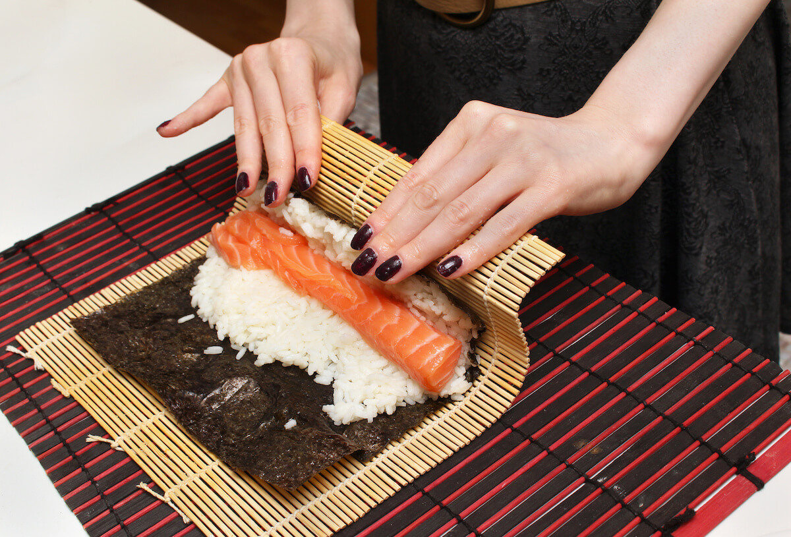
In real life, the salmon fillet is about 155mm long.
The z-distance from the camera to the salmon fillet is 612mm.
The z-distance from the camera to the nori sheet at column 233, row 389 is 581mm.
